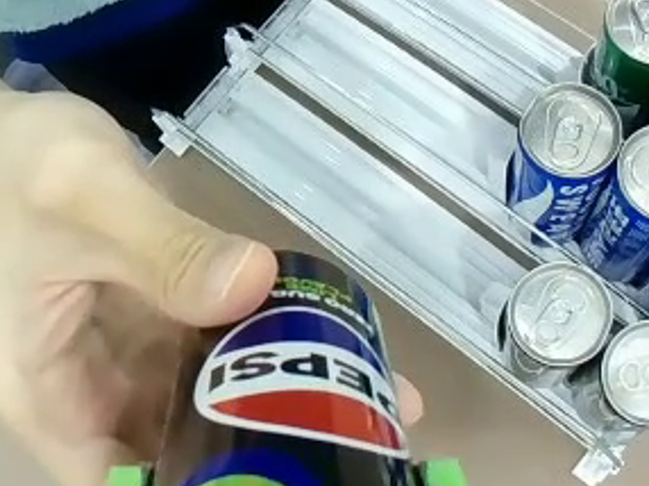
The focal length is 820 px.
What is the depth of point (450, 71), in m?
0.558
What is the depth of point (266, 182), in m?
0.560
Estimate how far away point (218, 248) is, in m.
0.175
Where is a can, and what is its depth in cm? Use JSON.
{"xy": [566, 151], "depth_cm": 38.8}
